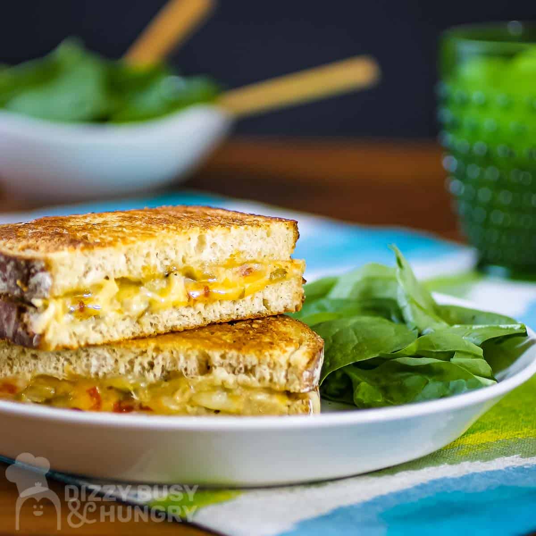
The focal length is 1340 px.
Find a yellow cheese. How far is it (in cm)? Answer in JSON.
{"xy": [170, 289], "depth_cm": 49.8}
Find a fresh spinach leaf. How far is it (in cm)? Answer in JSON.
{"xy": [401, 383], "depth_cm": 49.5}
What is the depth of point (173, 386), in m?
0.475
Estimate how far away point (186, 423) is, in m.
0.412
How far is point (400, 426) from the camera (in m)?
0.433
